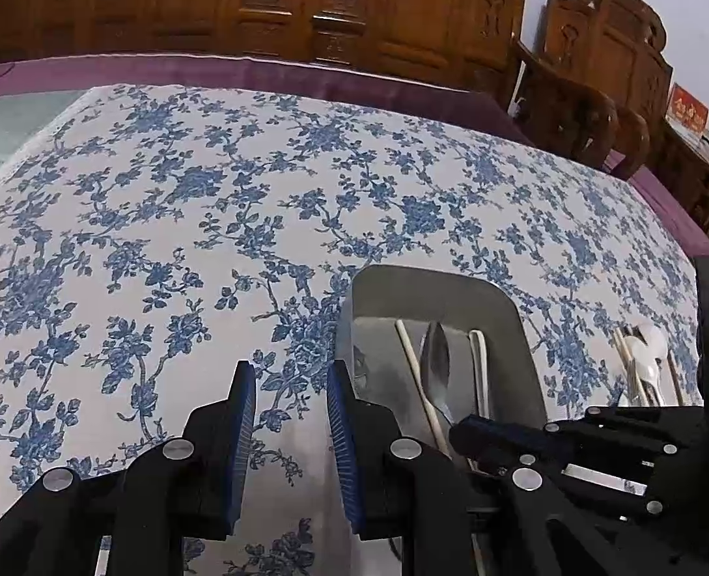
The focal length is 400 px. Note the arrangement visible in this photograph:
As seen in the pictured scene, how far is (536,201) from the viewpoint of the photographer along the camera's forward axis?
504 mm

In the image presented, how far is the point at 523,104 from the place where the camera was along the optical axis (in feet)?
3.40

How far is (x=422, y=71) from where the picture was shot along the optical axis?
1.11 metres

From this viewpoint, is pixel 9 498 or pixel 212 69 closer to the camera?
pixel 9 498

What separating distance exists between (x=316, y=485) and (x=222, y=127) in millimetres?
423

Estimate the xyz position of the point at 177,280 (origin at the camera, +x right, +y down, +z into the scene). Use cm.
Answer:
(-13.3, -0.5, 28.0)

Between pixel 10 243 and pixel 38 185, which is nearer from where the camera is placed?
pixel 10 243

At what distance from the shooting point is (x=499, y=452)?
0.547 ft

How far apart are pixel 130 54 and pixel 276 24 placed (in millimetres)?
451

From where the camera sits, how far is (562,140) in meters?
0.87

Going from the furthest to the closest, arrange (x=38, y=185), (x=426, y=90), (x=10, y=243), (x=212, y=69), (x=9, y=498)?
(x=426, y=90), (x=212, y=69), (x=38, y=185), (x=10, y=243), (x=9, y=498)

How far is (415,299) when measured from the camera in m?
0.29

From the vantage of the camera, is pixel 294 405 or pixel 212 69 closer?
pixel 294 405

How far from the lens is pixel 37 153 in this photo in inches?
13.48

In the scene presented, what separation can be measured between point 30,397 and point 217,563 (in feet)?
0.51

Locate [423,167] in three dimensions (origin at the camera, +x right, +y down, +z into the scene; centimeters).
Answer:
(9.0, -14.9, 48.4)

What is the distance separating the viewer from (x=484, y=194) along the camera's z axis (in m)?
0.48

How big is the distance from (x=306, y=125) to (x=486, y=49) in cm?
95.0

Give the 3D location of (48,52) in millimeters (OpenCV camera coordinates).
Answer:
(-992, -800, 870)

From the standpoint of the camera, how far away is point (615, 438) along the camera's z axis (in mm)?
144

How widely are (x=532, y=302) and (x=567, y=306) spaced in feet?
0.15

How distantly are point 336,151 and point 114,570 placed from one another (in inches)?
18.46

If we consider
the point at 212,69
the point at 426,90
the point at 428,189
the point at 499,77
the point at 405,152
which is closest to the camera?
the point at 428,189
